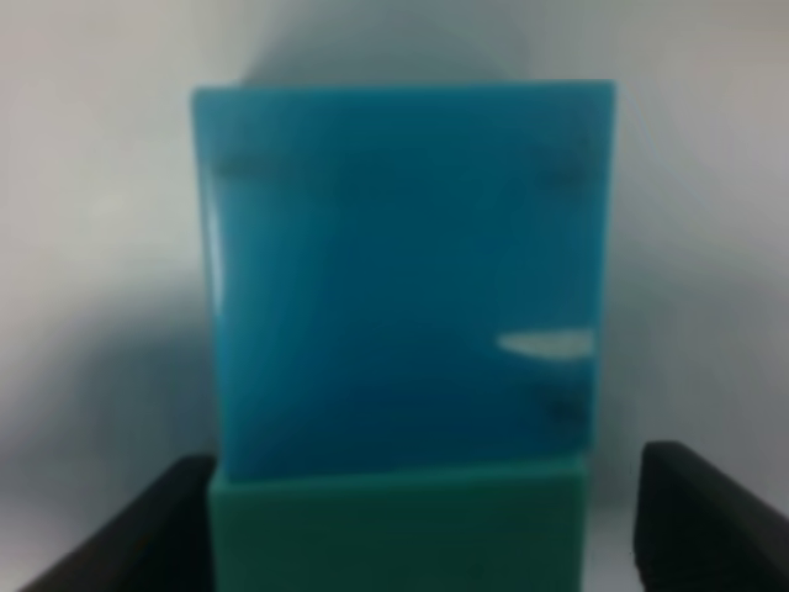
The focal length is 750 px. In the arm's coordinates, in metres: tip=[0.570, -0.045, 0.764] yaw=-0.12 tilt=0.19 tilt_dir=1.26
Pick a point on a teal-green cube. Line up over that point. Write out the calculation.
Teal-green cube: pixel (395, 530)
Spot straight below the gripper: (412, 483)
Offset right in the image ≈ -0.005 m
Offset up in the image ≈ 0.010 m (measured parallel to the ground, though from here the point appears below the landing spot)
Image right, in the arm's axes = (cos(yaw), sin(yaw)) = (cos(-0.12), sin(-0.12)) = (0.993, -0.120)
Image up, in the arm's axes = (-sin(yaw), cos(yaw)) = (0.120, 0.993)
Move = offset right * image right + offset up * image up = -0.005 * (0.993, -0.120) + 0.010 * (0.120, 0.993) = (-0.004, 0.011) m
New position = tip + move = (0.570, -0.045) + (-0.004, 0.011) = (0.566, -0.034) m
Length of the move = sqrt((-0.004)^2 + 0.011^2) = 0.012 m
Lined up before the move (within 0.02 m)? 0.012 < 0.02, so yes
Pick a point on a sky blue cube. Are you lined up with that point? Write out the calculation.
Sky blue cube: pixel (401, 278)
Spot straight below the gripper: (412, 483)
Offset right in the image ≈ -0.005 m
Offset up in the image ≈ 0.040 m
Image right, in the arm's axes = (cos(yaw), sin(yaw)) = (cos(-0.12), sin(-0.12)) = (0.993, -0.120)
Image up, in the arm's axes = (-sin(yaw), cos(yaw)) = (0.120, 0.993)
Move = offset right * image right + offset up * image up = -0.005 * (0.993, -0.120) + 0.040 * (0.120, 0.993) = (0.000, 0.040) m
New position = tip + move = (0.570, -0.045) + (0.000, 0.040) = (0.570, -0.005) m
Length of the move = sqrt(0.000^2 + 0.040^2) = 0.040 m
Lined up (within 0.02 m)? 0.040 >= 0.02, so no
